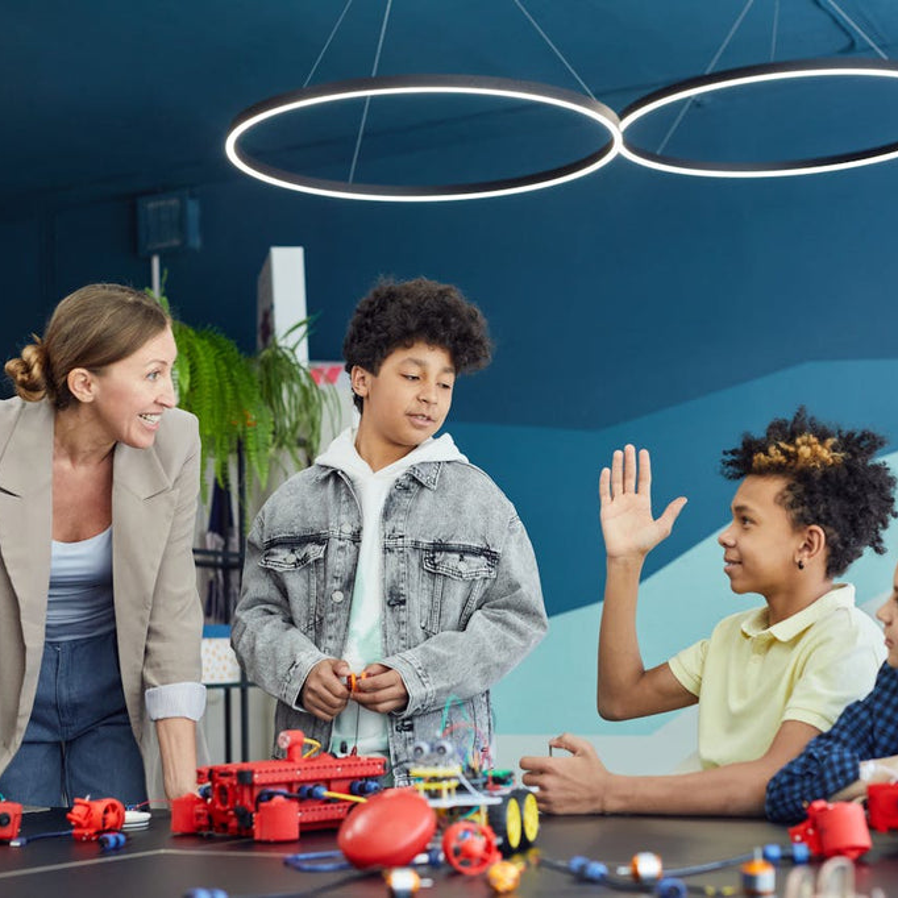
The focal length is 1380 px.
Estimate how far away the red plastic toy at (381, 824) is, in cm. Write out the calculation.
Opposite edges: (338, 829), (436, 828)
True span ≈ 8.4 cm
Span in the image = sqrt((436 - 338)^2 + (829 - 828)^2) = 98 px
Depth = focal length * true span / span in the image = 1380 * 8.4 / 98 = 118.3 cm
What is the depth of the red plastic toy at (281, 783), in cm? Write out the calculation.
Opposite edges: (197, 786), (384, 786)
True span ≈ 20.3 cm
Span in the image = 384 - 197 = 187 px
Depth = focal length * true span / span in the image = 1380 * 20.3 / 187 = 149.8 cm
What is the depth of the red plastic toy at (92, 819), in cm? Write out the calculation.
Opposite edges: (67, 819), (125, 819)
True span ≈ 6.5 cm
Span in the image = 125 - 67 = 58 px
Depth = focal length * true span / span in the image = 1380 * 6.5 / 58 = 154.7 cm
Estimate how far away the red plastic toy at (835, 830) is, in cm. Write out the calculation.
Opposite edges: (788, 830), (869, 830)
True span ≈ 7.1 cm
Span in the image = 869 - 788 = 81 px
Depth = focal length * true span / span in the image = 1380 * 7.1 / 81 = 121.0 cm
